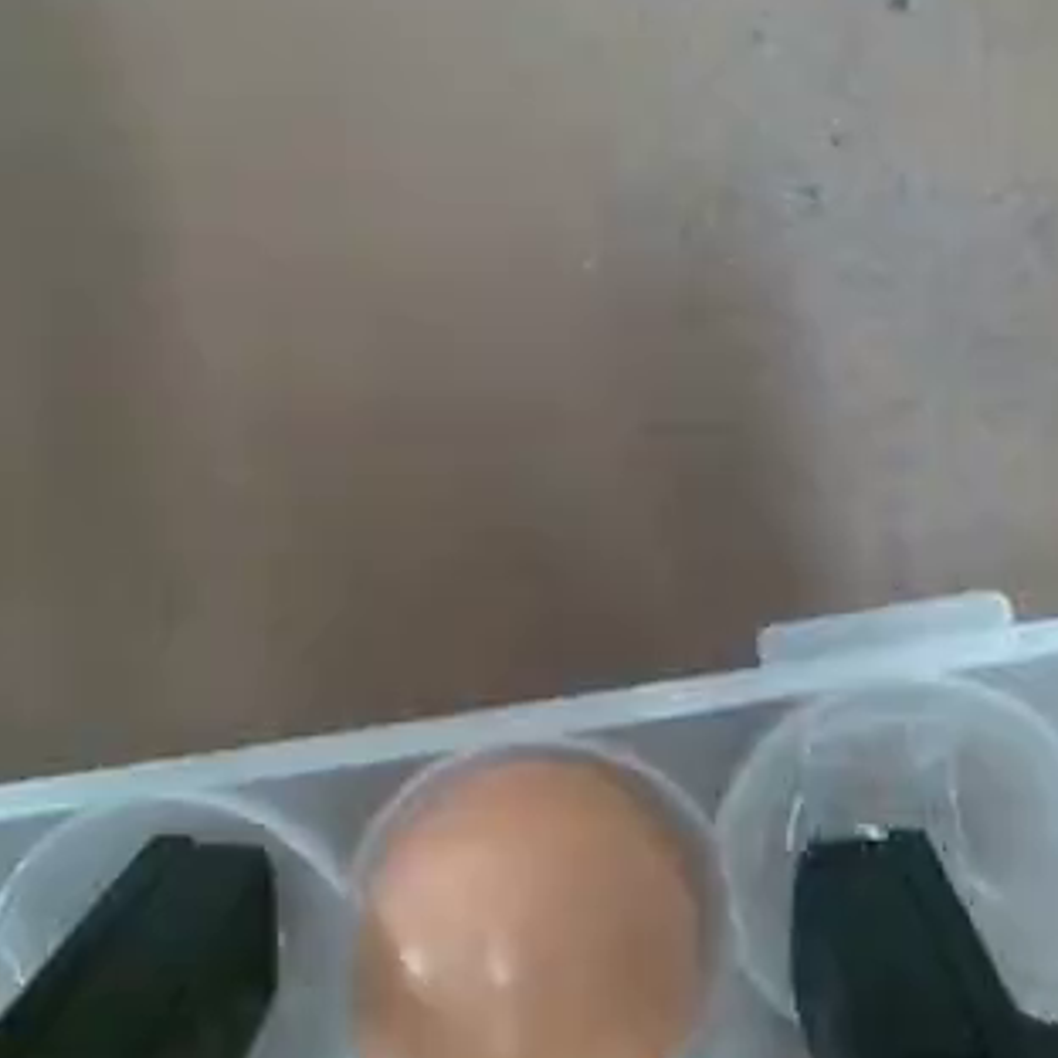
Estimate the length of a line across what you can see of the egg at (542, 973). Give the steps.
True span ≈ 4.1 cm
Endpoints: (357, 973), (703, 973)
Apparent span = 703 - 357 = 346 px
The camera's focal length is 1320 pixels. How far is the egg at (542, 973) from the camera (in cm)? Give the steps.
Depth = focal length * true span / apparent span = 1320 * 4.1 / 346 = 15.6 cm
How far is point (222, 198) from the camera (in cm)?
18.6
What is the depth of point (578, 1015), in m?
0.146
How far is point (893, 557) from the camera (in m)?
0.189
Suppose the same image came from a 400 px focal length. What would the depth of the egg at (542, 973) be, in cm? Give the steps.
Depth = focal length * true span / apparent span = 400 * 4.1 / 346 = 4.7 cm
